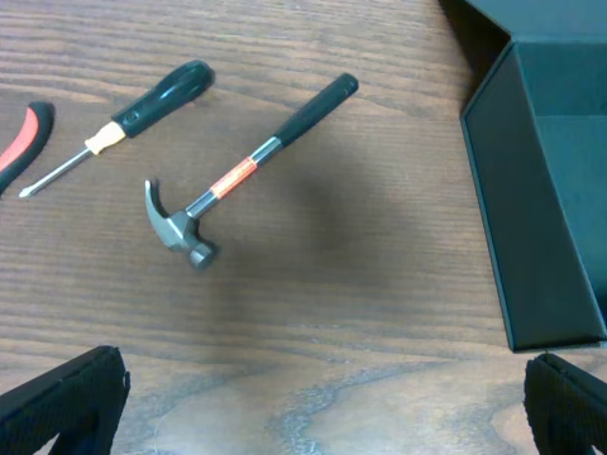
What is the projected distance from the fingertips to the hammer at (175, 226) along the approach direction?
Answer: Something like 6.2 inches.
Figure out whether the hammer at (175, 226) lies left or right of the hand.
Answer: Left, as far as I can tell.
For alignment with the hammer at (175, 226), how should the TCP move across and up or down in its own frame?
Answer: Move the gripper 3.7 inches left and 1.5 inches down.
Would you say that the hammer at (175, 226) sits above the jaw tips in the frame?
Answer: Yes.
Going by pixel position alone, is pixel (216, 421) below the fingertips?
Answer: Yes.
